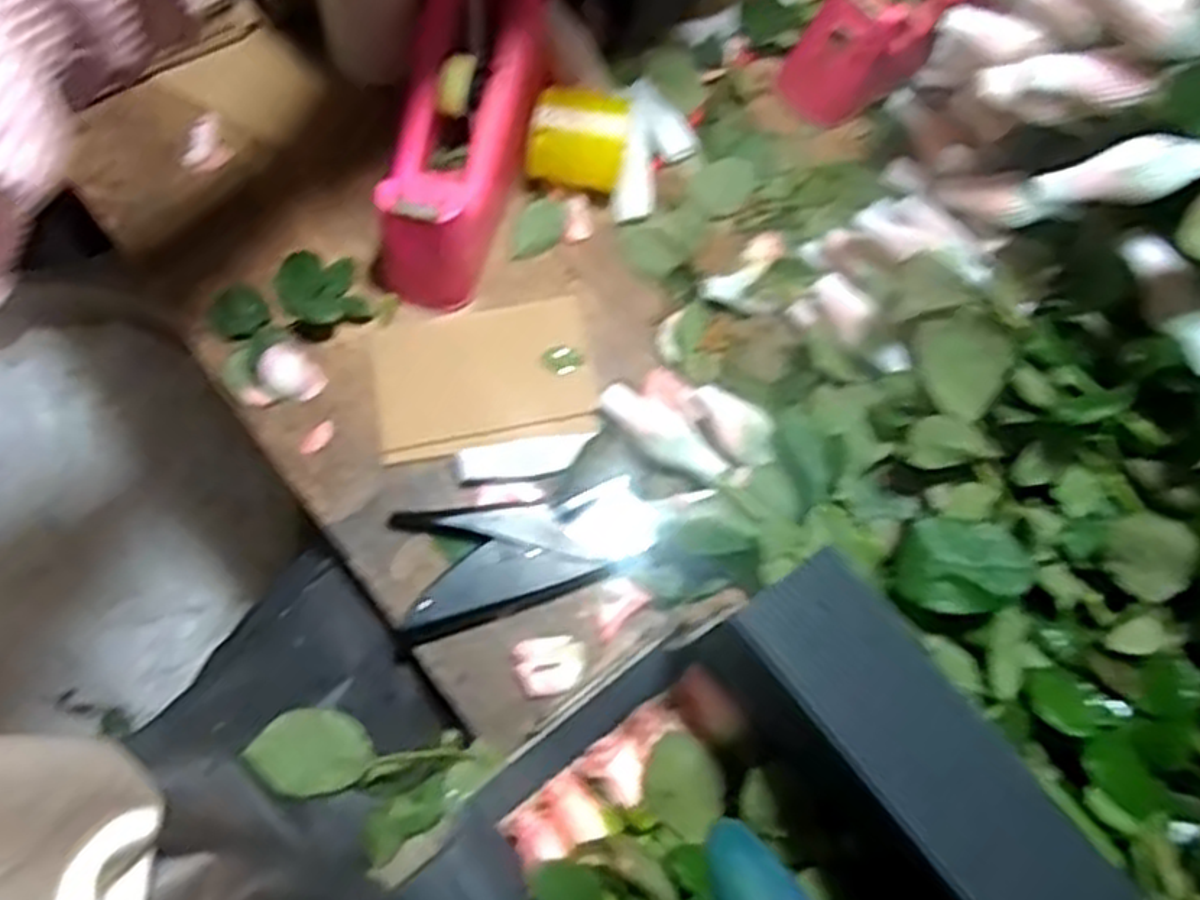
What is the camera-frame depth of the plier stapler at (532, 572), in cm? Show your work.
Edges: (399, 633), (711, 492)
Actual span across the view ~ 19.9 cm
Apparent span = sqrt((711 - 399)**2 + (633 - 492)**2) = 342 px
Focal length ~ 980 px
Distance = focal length * actual span / apparent span = 980 * 19.9 / 342 = 57.0 cm
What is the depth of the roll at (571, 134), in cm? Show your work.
Edges: (587, 88), (567, 189)
Actual span across the view ~ 6.7 cm
Apparent span = sqrt((587 - 567)**2 + (189 - 88)**2) = 103 px
Distance = focal length * actual span / apparent span = 980 * 6.7 / 103 = 63.7 cm
